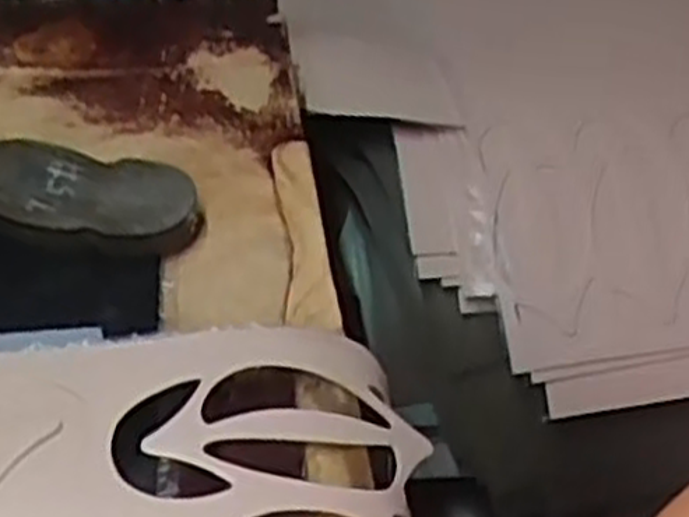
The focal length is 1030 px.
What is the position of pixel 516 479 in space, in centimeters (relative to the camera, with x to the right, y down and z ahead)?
(14.8, 19.1, 89.1)

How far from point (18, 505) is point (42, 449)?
3.2 centimetres

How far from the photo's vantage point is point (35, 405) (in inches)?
20.93

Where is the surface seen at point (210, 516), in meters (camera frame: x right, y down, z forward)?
(-0.064, 0.123, 0.491)

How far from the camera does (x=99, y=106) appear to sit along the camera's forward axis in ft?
2.468

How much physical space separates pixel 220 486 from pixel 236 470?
0.012 meters

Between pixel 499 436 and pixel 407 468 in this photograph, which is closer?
pixel 407 468

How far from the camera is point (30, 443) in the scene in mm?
517

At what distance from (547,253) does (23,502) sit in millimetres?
478

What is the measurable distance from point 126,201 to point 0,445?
0.604 feet

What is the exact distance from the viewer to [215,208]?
2.263 feet

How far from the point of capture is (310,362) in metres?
0.555

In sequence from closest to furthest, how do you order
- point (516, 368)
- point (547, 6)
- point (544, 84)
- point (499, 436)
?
point (516, 368) → point (499, 436) → point (547, 6) → point (544, 84)

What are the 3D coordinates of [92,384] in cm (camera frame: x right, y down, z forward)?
(-13.3, 6.7, 54.2)

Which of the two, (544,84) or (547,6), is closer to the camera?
(547,6)

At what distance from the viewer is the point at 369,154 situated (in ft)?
2.647

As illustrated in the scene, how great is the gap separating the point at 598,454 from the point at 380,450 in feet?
1.228

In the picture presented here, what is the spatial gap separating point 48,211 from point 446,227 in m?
0.303

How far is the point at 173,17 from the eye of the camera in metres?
0.883

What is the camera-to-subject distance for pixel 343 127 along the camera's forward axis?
2.616ft

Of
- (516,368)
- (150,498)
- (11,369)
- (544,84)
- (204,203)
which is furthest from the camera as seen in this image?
(544,84)

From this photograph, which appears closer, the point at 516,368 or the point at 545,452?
the point at 516,368

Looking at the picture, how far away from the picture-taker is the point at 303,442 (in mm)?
528
